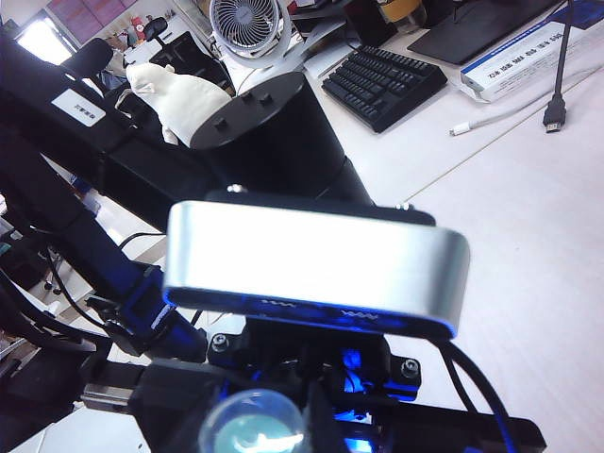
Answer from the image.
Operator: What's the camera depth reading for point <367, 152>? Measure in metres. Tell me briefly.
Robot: About 0.672 m from the camera.
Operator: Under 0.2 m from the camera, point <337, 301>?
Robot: yes
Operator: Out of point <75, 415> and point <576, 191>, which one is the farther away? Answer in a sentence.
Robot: Point <75, 415> is the farther one.
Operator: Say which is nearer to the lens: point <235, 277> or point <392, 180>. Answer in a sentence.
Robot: I'd say point <235, 277>.
